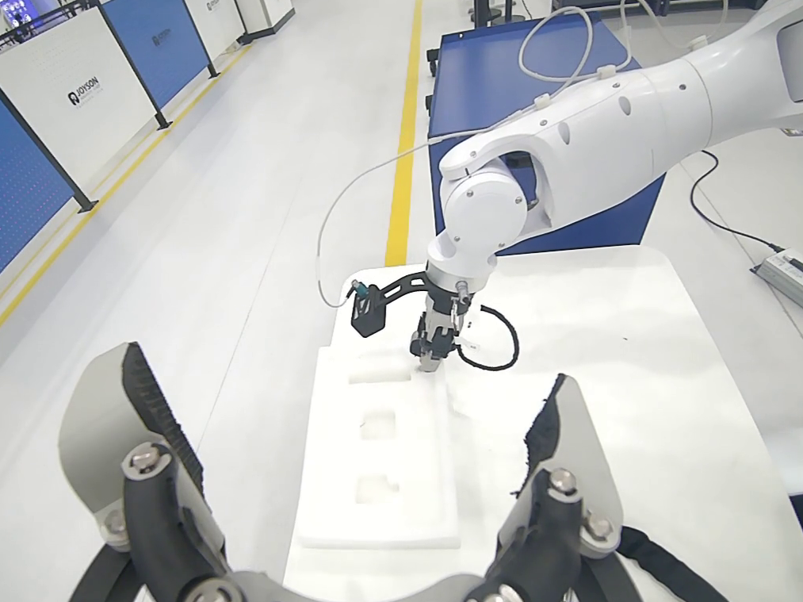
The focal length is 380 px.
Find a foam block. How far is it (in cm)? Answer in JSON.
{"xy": [380, 469], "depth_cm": 50.2}
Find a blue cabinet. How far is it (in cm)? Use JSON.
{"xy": [487, 90], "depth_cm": 73.9}
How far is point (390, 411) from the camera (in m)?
0.556
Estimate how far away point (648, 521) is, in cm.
42.3
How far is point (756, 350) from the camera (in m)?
1.116
